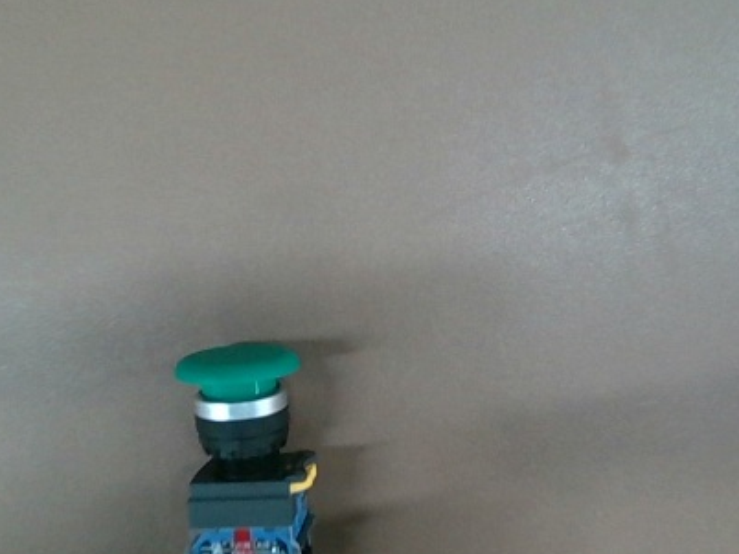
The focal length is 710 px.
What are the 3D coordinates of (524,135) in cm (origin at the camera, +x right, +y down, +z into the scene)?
(5.2, -4.7, 23.8)

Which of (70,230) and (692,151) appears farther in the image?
(70,230)

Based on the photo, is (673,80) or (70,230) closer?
(673,80)

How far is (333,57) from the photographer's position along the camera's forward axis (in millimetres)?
243

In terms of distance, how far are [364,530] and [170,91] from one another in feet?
0.539

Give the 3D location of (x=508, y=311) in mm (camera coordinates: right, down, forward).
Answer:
(47, 12, 240)

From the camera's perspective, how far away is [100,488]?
0.838 feet

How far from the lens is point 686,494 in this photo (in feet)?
0.775

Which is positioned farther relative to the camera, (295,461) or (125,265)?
(125,265)

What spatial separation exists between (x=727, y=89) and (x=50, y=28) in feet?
0.736

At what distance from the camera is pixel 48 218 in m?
0.254

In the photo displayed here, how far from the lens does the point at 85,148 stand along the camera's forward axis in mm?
252

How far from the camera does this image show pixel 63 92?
9.90 inches

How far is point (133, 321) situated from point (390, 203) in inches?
3.85

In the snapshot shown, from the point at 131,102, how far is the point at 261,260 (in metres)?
0.068

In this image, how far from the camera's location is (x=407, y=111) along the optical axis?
9.49 inches

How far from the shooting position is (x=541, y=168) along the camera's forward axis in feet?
0.780

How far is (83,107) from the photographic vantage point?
0.824ft

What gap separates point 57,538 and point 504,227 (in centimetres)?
19.4

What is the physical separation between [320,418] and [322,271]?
5.1 centimetres

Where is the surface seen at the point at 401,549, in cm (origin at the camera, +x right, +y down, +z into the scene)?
(1.1, 9.7, 24.6)
